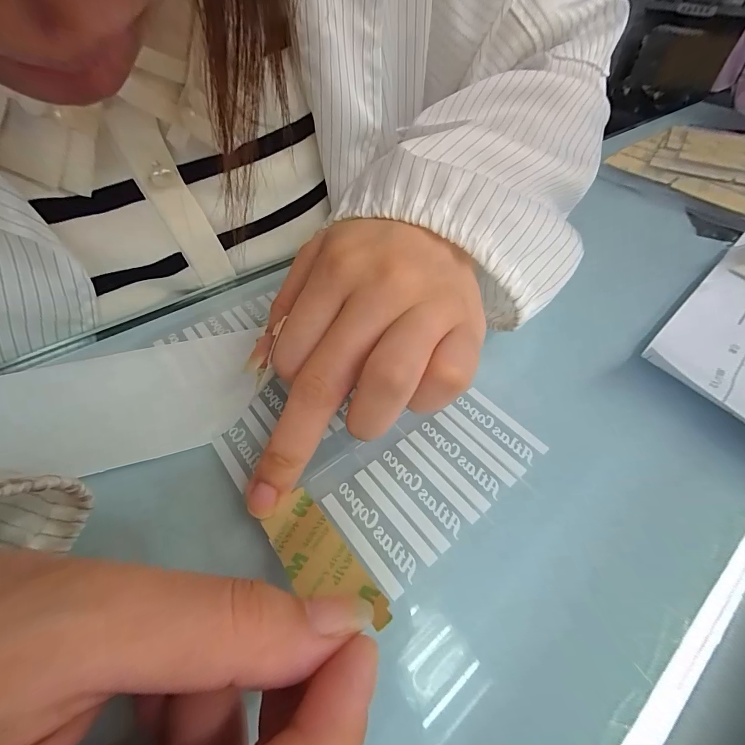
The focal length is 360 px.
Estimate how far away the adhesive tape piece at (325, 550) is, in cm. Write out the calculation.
Endpoints: (285, 500), (381, 630)
Real size ≈ 5.1 cm
Size in the image = √((381 - 285)² + (630 - 500)²) = 162 px
Depth = focal length · real size / size in the image = 360 · 5.1 / 162 = 11.3 cm
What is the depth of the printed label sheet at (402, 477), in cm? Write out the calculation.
Endpoints: (268, 384), (459, 537)
Real size ≈ 9.7 cm
Size in the image = √((459 - 268)² + (537 - 384)²) = 245 px
Depth = focal length · real size / size in the image = 360 · 9.7 / 245 = 14.3 cm
